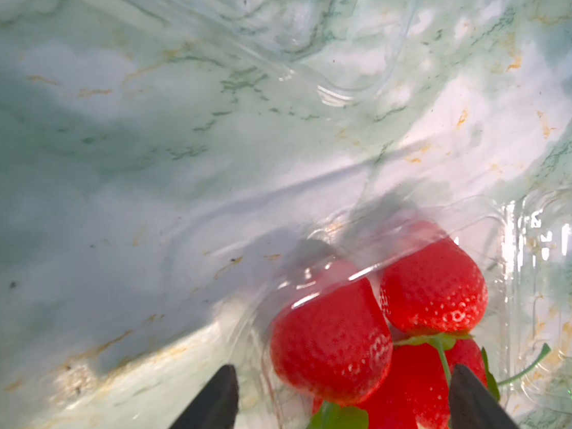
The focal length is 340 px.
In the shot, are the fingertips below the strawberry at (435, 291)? Yes.
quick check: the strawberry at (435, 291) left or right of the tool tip Right.
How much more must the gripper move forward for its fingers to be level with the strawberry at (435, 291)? 3.5cm.
